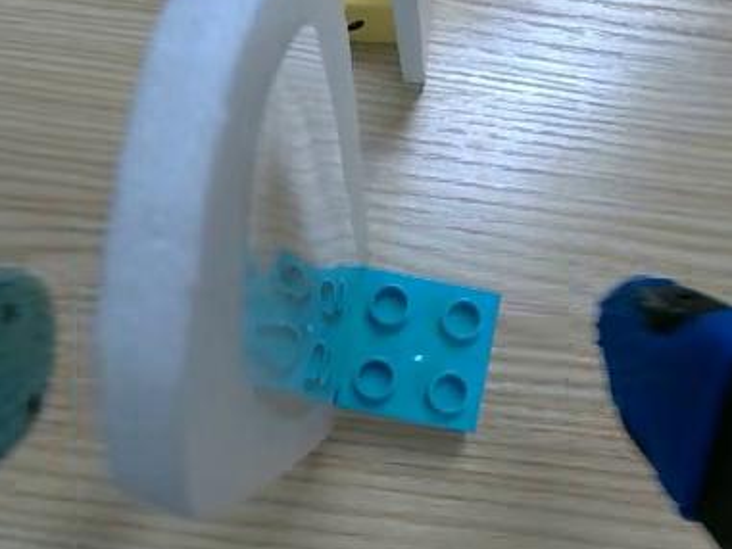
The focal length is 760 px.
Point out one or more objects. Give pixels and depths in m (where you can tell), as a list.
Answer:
- white foam card [221,210]
- light-blue brick [404,346]: 0.167 m

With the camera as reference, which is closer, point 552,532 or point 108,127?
point 552,532

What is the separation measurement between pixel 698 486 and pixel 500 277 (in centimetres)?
10.0

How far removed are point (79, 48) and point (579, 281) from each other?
150mm

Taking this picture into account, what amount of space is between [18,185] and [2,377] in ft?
0.366

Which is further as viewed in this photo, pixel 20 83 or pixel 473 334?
pixel 20 83

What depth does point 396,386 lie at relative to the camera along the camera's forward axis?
6.55 inches

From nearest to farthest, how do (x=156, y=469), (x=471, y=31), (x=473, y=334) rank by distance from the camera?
(x=156, y=469)
(x=473, y=334)
(x=471, y=31)

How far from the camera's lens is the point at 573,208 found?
19.6 centimetres

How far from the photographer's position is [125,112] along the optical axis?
0.207 meters

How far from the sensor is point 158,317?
0.075 meters

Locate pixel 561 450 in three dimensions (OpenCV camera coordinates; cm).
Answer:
(4.9, 4.4, 18.6)

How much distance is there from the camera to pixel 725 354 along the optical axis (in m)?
0.089

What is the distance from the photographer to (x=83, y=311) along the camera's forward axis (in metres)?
0.197

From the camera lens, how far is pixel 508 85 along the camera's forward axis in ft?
0.665

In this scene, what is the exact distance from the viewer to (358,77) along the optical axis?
8.07 inches

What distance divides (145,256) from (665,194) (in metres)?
0.159

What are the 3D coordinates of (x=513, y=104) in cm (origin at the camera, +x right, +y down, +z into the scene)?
(4.0, -4.6, 20.2)
